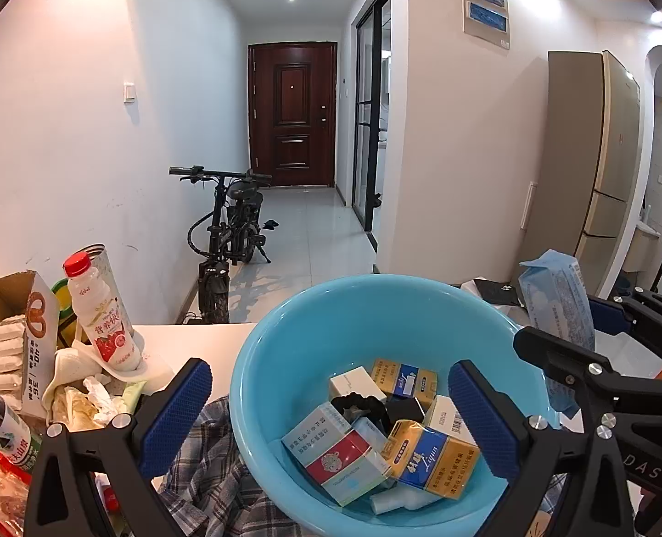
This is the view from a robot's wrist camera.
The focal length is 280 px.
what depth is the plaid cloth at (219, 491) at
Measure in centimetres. 18.6 centimetres or so.
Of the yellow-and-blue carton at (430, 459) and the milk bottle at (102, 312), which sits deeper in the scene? The milk bottle is the more distant one.
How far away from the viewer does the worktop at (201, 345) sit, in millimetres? Looks like 396 millimetres.
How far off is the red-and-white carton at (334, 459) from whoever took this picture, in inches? Approximately 7.5 inches.
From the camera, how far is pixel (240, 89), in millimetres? The depth is 2714 millimetres.
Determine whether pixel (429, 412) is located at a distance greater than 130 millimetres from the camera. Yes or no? yes
